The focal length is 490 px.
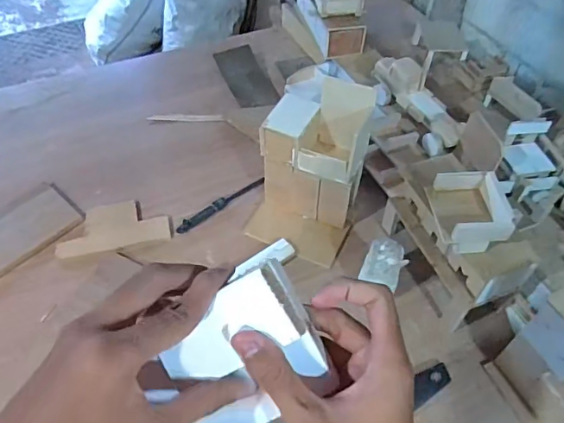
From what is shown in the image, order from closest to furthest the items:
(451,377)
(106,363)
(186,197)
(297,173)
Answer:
(106,363)
(451,377)
(297,173)
(186,197)

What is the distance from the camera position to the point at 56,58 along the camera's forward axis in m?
2.465

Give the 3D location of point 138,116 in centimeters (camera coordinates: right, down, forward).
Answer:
(-33.0, -21.8, 114.2)

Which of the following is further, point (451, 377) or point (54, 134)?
point (54, 134)

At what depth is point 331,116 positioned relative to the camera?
845mm

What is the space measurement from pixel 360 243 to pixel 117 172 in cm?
51.7

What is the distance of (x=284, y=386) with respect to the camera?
262 mm

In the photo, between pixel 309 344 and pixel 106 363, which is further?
pixel 309 344

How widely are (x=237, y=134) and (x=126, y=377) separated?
0.892m

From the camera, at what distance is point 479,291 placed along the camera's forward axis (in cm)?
72.9

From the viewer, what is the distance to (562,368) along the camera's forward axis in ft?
2.085

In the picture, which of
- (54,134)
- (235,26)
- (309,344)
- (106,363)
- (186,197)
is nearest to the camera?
(106,363)

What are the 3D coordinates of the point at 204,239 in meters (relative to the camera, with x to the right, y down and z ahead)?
(-0.144, 0.053, 0.920)

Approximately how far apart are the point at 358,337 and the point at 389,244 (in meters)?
0.518

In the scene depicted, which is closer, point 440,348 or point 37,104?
point 440,348

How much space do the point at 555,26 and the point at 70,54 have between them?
2160mm

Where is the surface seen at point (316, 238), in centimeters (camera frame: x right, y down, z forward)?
(6.6, 5.2, 92.2)

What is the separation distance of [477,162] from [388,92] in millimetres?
258

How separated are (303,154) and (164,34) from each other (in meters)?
1.677

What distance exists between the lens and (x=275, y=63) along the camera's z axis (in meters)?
1.273

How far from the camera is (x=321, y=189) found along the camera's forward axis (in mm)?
883

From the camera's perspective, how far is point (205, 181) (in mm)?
1009

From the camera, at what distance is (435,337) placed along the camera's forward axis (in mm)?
795
